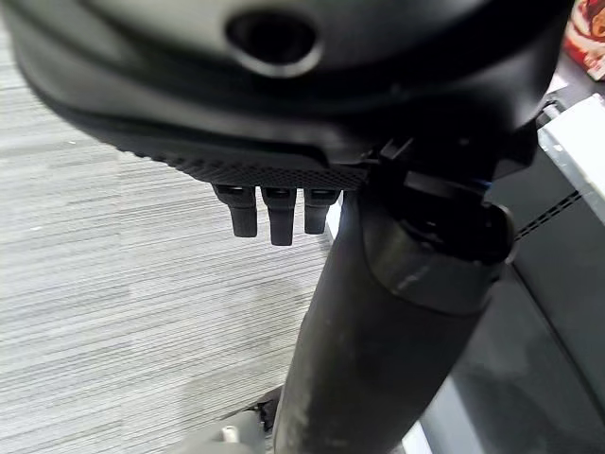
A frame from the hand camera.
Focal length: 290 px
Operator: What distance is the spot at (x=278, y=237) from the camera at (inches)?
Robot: Around 7.6 in.
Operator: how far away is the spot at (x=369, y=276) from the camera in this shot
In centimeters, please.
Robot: I'd estimate 6.1 cm.
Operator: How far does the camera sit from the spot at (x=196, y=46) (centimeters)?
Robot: Its depth is about 4.2 cm.
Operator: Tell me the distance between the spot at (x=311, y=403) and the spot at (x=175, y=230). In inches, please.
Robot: approx 25.7 in
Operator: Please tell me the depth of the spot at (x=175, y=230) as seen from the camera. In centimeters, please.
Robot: 64.9 cm or so.
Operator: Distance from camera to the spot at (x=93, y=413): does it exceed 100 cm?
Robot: no
